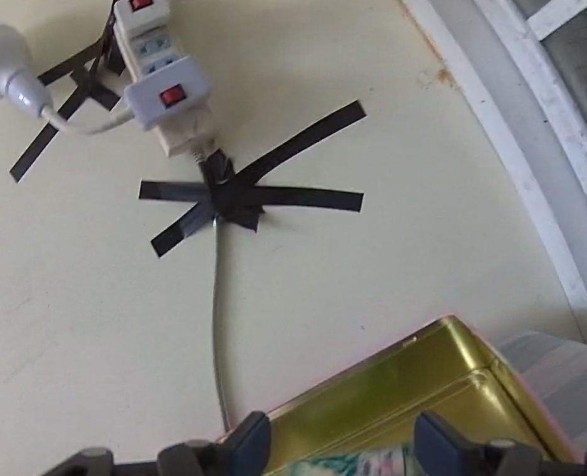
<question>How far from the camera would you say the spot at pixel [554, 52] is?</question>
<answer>34.6cm</answer>
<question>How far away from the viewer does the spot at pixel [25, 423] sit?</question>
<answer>41.2cm</answer>
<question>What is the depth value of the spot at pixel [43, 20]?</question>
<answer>43.7cm</answer>
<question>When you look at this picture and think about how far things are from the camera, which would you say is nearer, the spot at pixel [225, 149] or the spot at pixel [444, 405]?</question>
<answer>The spot at pixel [444, 405]</answer>
